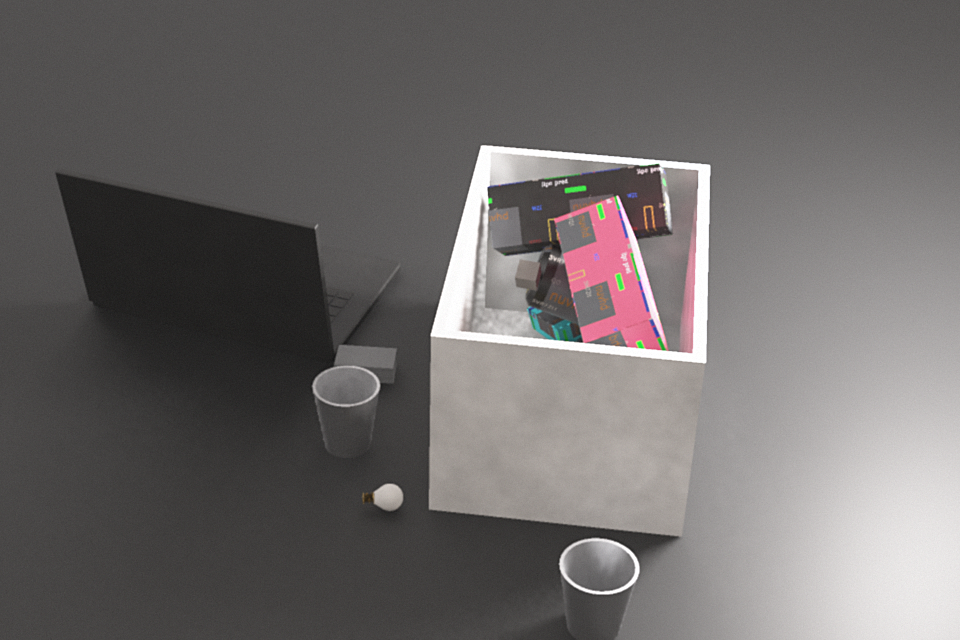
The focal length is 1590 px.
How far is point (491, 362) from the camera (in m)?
1.518
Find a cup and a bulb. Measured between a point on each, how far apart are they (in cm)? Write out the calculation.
Cup: at (599, 575), depth: about 150.9 cm
Bulb: at (385, 497), depth: about 161.5 cm
Offset across the image: about 21.9 cm
Depth offset = 161.5 - 150.9 = 10.6 cm
Straight-line distance = sqrt(offset across the image^2 + depth offset^2) = sqrt(21.9^2 + 10.6^2) = 24.3 cm
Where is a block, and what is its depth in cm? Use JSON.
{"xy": [528, 274], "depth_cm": 168.7}
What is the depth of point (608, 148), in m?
2.279
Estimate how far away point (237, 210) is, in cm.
172.0
